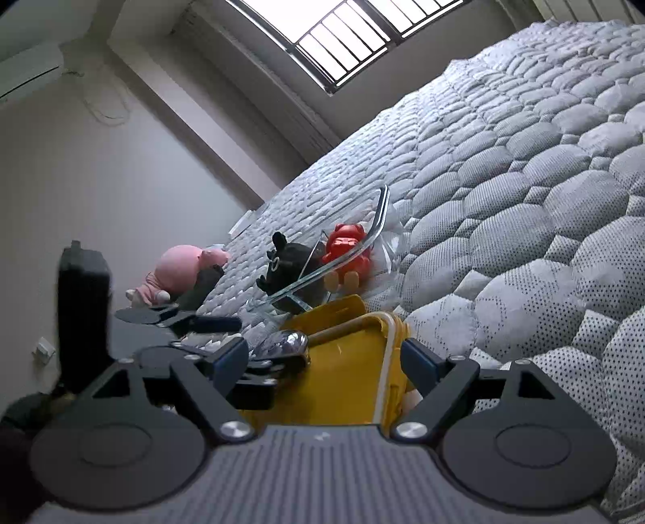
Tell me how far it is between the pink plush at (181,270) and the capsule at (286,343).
Straight line: 984 millimetres.
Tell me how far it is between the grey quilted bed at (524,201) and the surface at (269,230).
Straight line: 813 millimetres.
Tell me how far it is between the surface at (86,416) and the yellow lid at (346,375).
Straight line: 189 millimetres.
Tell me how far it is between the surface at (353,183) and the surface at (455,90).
Straight line: 399 millimetres.
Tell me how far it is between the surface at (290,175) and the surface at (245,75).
Straight line: 920 millimetres.
